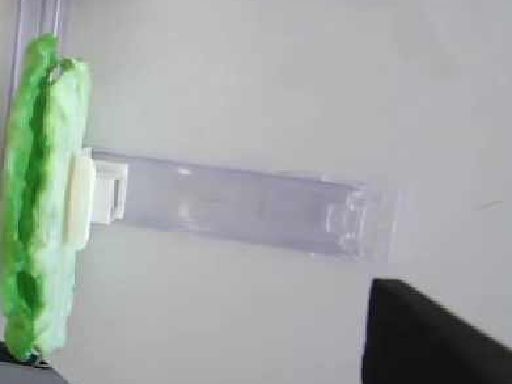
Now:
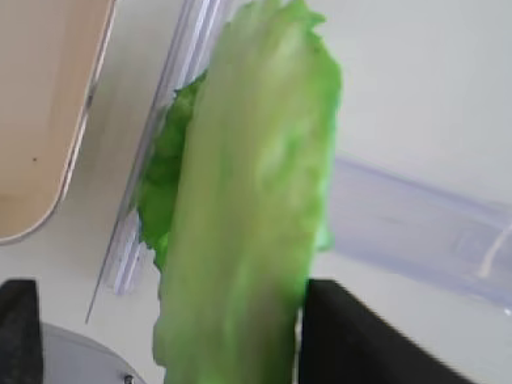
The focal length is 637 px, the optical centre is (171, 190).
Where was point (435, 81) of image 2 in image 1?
[211, 92]
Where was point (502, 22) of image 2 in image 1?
[244, 43]
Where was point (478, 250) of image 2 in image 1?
[278, 211]
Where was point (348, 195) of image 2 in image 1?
[174, 186]
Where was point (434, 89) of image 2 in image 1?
[212, 98]
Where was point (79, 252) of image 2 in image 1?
out of view
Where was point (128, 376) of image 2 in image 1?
out of view
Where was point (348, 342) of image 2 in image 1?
on the gripper
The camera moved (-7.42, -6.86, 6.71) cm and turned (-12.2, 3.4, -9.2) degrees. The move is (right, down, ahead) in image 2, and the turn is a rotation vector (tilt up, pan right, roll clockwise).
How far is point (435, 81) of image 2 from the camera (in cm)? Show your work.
Match in image 1: (211, 92)
Lens distortion: small
With the camera's turn undone = (211, 92) rotated by (12.2, -3.4, 9.2) degrees = (202, -48)
Shift in x = 202 - 435 = -233 px
Pixels from centre = 202 - 171 = 31 px
Depth = (focal length * move right - pixels from centre * move ahead) / shift = (637 * (-7.42) - 31 * 6.71) / (-233) = (-4726.54 - 208.01) / (-233) = -4934.55 / (-233) = 21.2 cm
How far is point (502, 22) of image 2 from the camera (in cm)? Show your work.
Match in image 1: (244, 43)
Lens distortion: small
With the camera's turn undone = (244, 43) rotated by (12.2, -3.4, 9.2) degrees = (245, -96)
Shift in x = 245 - 502 = -257 px
Pixels from centre = 245 - 171 = 74 px
Depth = (focal length * move right - pixels from centre * move ahead) / shift = (637 * (-7.42) - 74 * 6.71) / (-257) = (-4726.54 - 496.54) / (-257) = -5223.08 / (-257) = 20.3 cm
